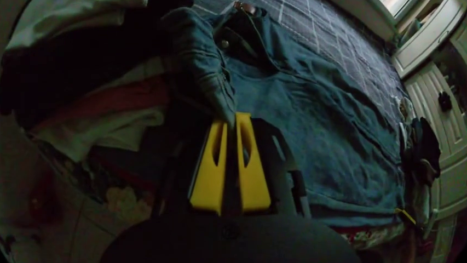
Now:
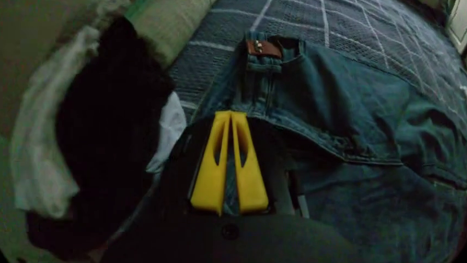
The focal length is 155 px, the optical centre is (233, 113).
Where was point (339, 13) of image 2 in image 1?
[292, 16]
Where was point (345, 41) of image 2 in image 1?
[290, 31]
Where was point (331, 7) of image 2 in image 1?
[287, 11]
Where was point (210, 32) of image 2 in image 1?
[198, 0]
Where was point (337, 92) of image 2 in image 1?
[278, 45]
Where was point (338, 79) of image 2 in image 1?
[279, 40]
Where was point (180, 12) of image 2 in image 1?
out of view
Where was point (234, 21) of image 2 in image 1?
out of view
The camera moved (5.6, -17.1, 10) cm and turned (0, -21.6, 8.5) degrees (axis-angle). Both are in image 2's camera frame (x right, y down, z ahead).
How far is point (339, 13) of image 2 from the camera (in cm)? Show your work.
Match in image 1: (292, 16)
Lens distortion: too large to triangulate
Depth by eye: about 39.5 cm
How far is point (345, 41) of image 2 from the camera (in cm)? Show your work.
Match in image 1: (290, 31)
Lens distortion: too large to triangulate
Depth by eye: about 32.3 cm
